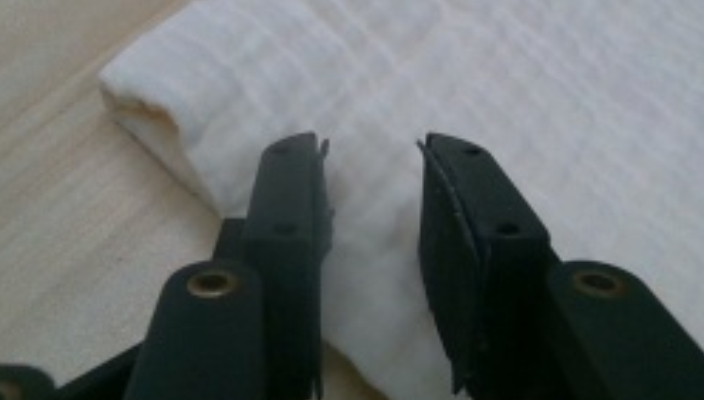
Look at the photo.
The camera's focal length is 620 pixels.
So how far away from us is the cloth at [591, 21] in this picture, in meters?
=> 0.149
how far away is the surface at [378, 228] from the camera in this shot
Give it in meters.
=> 0.098
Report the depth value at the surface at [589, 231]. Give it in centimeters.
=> 10.7
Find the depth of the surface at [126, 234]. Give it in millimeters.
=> 109
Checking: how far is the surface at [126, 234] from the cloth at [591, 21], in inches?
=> 4.6
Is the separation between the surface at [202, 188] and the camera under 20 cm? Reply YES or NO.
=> YES
